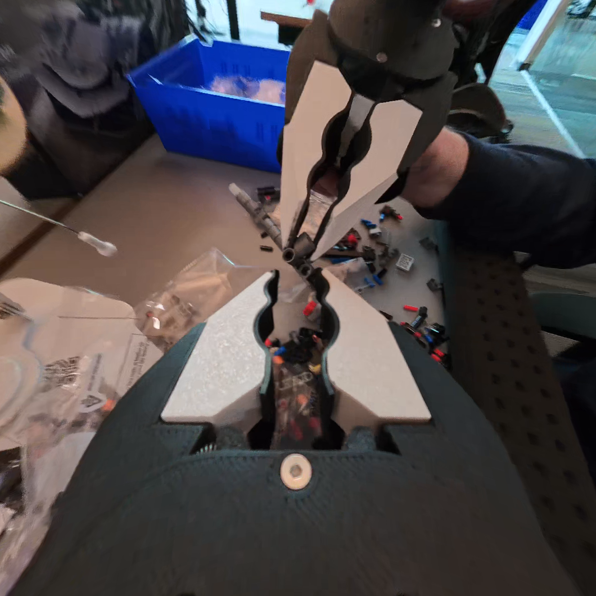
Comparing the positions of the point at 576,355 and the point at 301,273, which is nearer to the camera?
the point at 301,273

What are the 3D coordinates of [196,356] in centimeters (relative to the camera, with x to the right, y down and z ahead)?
(-3.2, 1.9, 8.0)

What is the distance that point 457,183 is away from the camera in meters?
0.257

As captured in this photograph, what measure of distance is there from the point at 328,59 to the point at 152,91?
13.52 inches

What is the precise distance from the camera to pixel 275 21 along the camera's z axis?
46.37 inches

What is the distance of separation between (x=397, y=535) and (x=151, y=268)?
335 mm

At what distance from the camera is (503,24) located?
4.235 ft

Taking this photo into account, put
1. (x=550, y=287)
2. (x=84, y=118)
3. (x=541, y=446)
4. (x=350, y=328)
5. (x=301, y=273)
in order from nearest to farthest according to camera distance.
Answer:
(x=350, y=328) → (x=301, y=273) → (x=541, y=446) → (x=84, y=118) → (x=550, y=287)

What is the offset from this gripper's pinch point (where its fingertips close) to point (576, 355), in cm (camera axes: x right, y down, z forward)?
(49.0, 11.7, 28.9)

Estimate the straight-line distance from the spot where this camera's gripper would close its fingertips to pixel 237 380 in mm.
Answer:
91

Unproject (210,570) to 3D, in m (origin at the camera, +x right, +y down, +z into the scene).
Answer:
(-0.013, 0.042, 0.038)

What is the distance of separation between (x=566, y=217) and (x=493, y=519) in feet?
1.129

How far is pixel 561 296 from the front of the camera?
42.1cm

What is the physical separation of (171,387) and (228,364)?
0.016 metres

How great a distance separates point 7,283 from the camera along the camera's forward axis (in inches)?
10.89

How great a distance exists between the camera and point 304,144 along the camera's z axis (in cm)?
12.7

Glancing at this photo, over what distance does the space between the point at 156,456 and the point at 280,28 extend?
1.841 metres

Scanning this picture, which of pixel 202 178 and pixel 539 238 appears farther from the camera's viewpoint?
pixel 202 178

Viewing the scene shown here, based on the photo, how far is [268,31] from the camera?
9.739ft

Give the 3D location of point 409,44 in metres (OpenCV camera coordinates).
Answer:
(0.061, -0.138, 0.136)

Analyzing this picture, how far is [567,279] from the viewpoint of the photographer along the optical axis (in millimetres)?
1291

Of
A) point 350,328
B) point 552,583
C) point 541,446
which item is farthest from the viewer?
point 541,446

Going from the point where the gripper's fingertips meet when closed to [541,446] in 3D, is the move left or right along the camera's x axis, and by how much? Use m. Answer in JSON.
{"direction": "right", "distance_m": 0.198}

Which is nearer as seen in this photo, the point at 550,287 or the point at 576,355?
the point at 576,355

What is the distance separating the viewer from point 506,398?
0.221 metres

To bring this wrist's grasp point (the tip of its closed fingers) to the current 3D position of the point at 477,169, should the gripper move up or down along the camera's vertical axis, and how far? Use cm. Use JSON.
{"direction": "up", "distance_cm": 11.2}

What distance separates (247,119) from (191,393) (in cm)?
39.7
